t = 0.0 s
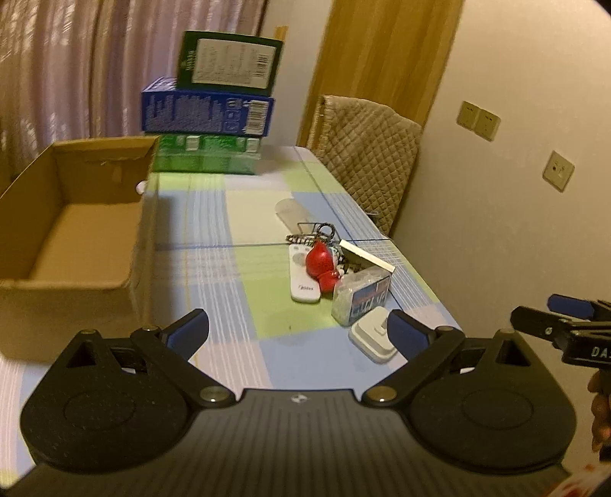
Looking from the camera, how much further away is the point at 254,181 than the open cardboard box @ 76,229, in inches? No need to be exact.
10 in
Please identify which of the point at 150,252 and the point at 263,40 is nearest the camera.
The point at 150,252
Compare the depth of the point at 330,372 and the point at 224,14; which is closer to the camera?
The point at 330,372
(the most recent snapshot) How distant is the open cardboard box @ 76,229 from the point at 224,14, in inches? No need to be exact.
54 in
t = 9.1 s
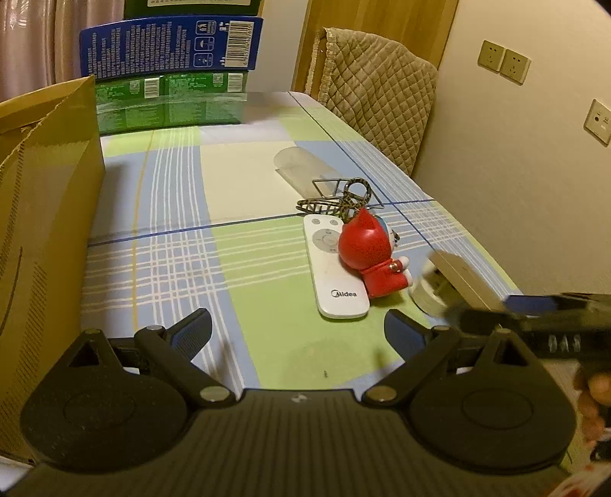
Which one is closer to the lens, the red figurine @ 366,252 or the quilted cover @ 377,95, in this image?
The red figurine
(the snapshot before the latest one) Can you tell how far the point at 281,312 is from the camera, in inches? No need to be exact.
14 in
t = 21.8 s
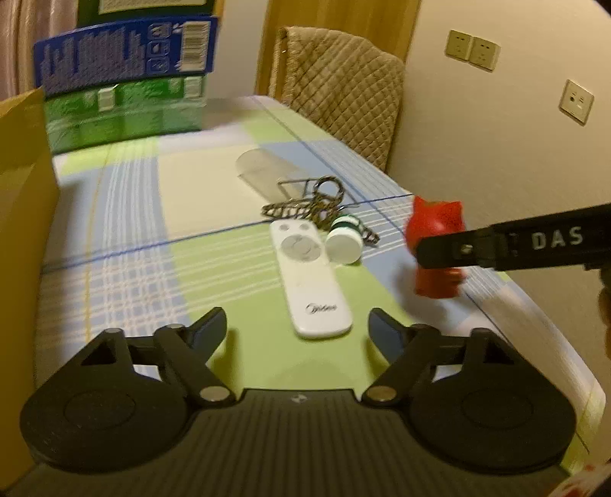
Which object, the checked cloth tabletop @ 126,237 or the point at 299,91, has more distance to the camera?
The point at 299,91
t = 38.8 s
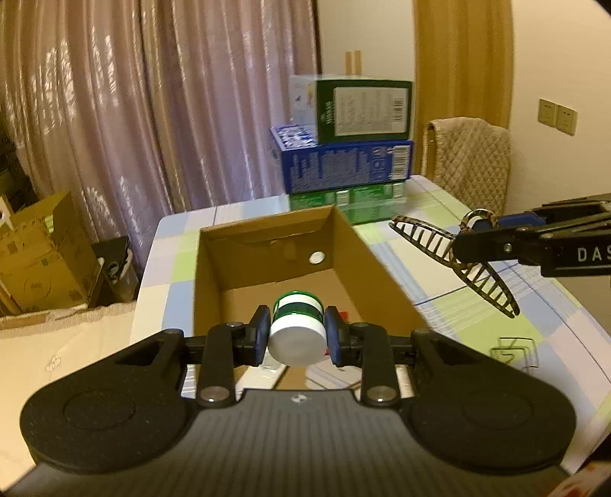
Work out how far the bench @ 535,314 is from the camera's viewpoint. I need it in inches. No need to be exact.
14 in
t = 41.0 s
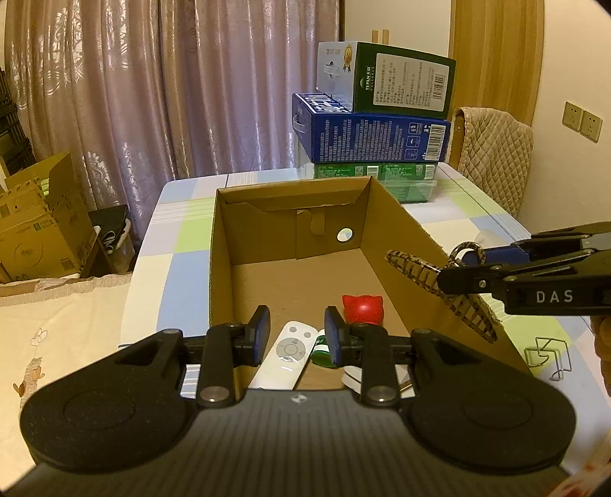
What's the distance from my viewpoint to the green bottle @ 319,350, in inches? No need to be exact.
11 in
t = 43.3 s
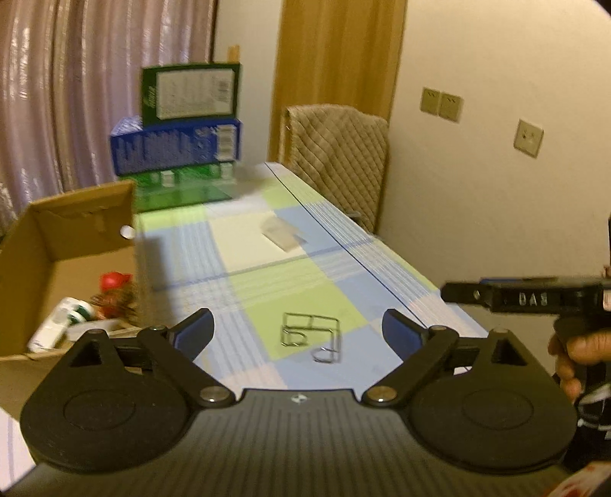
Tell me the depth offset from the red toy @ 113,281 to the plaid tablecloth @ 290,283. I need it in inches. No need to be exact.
4 in
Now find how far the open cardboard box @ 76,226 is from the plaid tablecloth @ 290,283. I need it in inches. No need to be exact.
15 in
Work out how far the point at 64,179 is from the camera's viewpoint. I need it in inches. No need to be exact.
44 in
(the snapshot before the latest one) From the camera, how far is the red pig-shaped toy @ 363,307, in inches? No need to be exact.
12 in
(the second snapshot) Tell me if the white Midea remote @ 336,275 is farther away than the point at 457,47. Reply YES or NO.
NO
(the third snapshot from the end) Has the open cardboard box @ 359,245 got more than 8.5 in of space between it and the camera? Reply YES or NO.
YES
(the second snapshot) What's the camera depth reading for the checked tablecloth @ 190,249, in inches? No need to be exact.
9 in
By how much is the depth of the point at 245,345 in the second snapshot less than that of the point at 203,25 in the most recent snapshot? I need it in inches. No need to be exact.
37 in
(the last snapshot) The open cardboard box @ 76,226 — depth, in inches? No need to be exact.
15 in
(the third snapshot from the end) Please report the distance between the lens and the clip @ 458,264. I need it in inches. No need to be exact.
7 in
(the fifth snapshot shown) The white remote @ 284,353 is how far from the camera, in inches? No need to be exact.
11 in
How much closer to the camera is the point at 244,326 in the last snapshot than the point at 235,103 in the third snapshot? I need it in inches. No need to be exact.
8 in
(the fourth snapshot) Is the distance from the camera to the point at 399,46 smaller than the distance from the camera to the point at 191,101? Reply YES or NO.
YES
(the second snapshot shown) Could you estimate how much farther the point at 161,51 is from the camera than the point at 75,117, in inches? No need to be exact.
5 in
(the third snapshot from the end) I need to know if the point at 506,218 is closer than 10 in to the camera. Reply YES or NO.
YES
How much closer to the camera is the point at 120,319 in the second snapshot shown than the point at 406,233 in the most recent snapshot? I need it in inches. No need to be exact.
36 in
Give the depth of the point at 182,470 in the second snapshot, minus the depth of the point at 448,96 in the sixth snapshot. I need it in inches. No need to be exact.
-29 in
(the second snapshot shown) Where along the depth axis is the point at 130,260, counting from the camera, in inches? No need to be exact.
8 in
